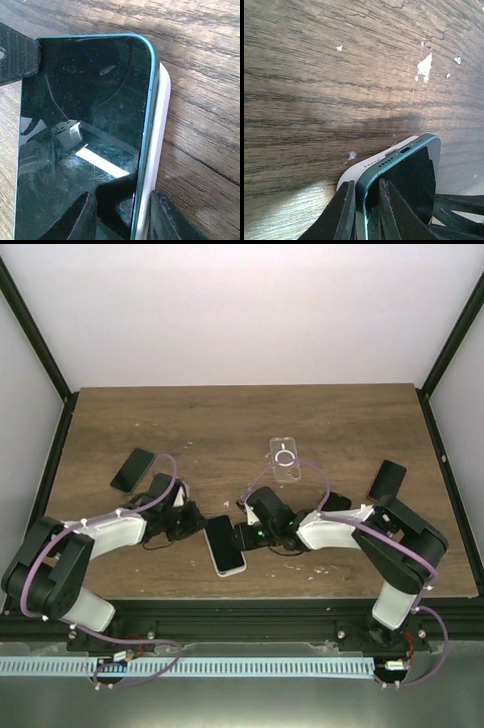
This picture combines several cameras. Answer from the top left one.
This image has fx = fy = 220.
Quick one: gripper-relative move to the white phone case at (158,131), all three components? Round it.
right 0.01 metres / up 0.03 metres / forward 0.01 metres
